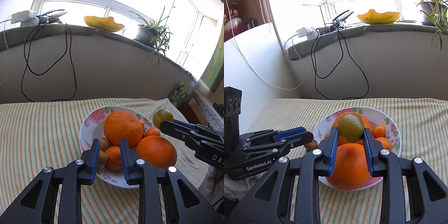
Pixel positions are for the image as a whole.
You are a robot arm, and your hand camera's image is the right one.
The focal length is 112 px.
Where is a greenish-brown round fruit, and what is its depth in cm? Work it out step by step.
Location: (351, 128)
Endpoints: (348, 113), (354, 142)
Size in the image = sqrt((354 - 348)^2 + (142 - 113)^2) = 30 px
Actual size ≈ 3.2 cm
Depth = focal length * actual size / size in the image = 112 * 3.2 / 30 = 11.9 cm
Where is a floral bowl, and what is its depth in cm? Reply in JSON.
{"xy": [396, 131], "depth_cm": 18.3}
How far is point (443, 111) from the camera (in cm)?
20.5
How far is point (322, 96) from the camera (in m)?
0.636
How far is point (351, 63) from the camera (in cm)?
45.4
